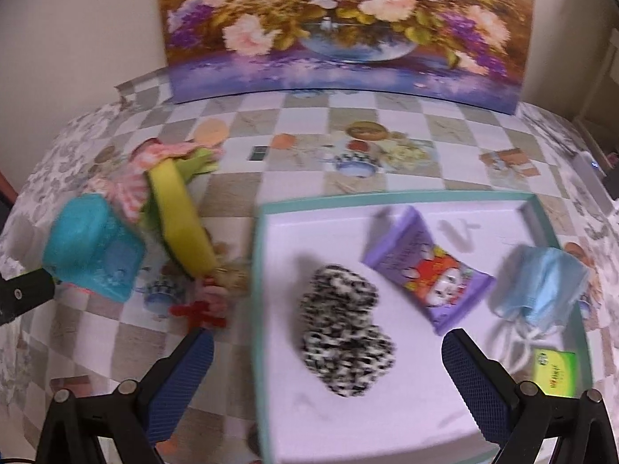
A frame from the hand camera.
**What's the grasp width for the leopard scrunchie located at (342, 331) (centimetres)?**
5.4 centimetres

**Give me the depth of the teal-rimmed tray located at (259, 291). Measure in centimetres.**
20.1 centimetres

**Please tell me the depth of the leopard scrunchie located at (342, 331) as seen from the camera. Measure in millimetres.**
183 millimetres

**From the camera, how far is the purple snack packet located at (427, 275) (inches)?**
7.6 inches

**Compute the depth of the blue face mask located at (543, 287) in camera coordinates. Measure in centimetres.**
18.4 centimetres

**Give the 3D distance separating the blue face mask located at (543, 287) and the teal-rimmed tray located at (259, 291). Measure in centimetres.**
24.3 centimetres

